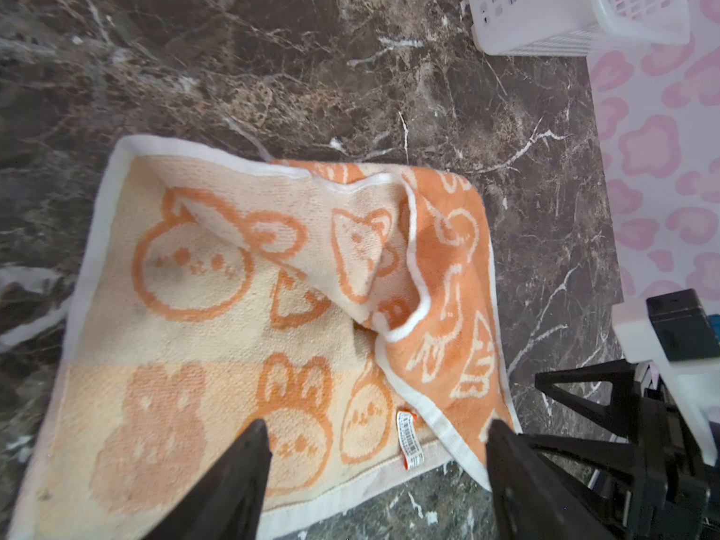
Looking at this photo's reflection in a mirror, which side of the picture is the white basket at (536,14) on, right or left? Left.
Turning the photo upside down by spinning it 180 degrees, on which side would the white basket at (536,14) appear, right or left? Left.
